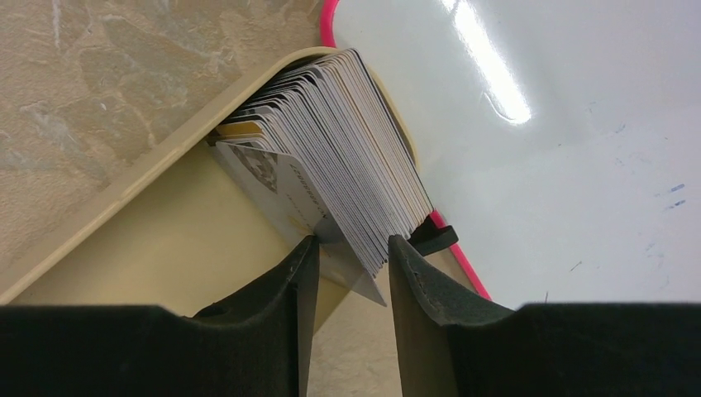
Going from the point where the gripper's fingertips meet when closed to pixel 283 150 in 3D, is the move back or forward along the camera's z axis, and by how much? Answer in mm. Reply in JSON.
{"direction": "back", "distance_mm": 28}

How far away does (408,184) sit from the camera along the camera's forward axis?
16.0 cm

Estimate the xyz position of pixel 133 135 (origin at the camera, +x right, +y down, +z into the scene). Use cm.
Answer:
(-9.1, -2.8, 14.4)

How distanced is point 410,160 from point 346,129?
0.038 metres

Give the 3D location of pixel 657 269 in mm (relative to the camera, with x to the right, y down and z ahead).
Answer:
(219, 47, 259)

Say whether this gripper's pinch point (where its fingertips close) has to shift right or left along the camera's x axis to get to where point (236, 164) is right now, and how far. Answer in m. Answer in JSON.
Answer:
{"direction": "left", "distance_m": 0.047}

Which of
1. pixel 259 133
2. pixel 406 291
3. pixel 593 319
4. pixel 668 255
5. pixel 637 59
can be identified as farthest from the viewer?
pixel 668 255

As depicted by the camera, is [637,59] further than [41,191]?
Yes

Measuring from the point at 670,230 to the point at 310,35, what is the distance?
0.262 metres

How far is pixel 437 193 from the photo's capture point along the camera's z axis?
21.6 cm

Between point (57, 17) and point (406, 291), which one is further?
point (57, 17)

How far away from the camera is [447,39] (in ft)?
0.549

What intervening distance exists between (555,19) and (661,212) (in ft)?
0.504

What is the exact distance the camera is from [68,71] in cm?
12.9

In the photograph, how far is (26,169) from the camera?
0.127 meters

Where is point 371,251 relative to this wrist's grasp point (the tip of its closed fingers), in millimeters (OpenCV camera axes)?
(8, 4, 2)

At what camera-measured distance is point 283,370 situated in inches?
2.76

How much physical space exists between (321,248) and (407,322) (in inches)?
3.41

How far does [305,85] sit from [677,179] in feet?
0.767

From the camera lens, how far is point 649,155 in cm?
20.6

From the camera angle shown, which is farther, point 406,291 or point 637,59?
point 637,59

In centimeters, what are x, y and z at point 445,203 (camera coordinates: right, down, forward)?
(5.4, -0.1, 22.0)

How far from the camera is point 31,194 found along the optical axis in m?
0.129

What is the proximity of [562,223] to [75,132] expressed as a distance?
0.860 feet

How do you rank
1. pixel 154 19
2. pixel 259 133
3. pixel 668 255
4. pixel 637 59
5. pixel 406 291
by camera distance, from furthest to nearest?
pixel 668 255 → pixel 637 59 → pixel 154 19 → pixel 259 133 → pixel 406 291

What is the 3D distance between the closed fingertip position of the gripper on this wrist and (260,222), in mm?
56

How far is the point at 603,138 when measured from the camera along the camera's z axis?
19.9 centimetres
